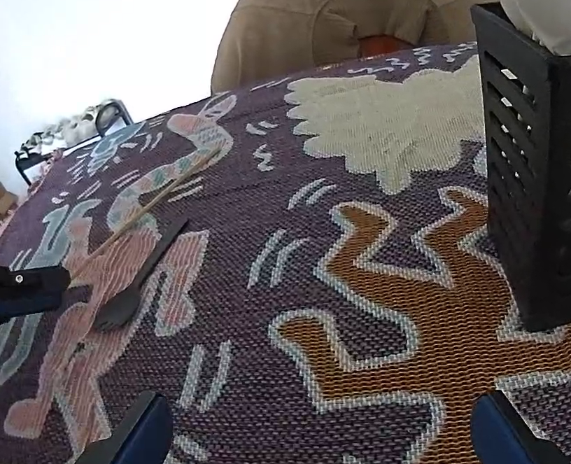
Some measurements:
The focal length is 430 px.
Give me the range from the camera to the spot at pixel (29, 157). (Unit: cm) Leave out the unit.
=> 179.3
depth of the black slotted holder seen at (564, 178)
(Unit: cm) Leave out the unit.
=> 11.4
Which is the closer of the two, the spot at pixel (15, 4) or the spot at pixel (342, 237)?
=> spot at pixel (342, 237)
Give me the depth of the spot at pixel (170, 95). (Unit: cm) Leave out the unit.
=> 182.3
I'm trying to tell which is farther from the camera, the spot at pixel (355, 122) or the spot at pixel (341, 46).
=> spot at pixel (341, 46)
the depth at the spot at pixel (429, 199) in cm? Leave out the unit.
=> 24.7
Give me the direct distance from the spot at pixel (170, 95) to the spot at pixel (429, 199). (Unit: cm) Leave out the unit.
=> 179.0
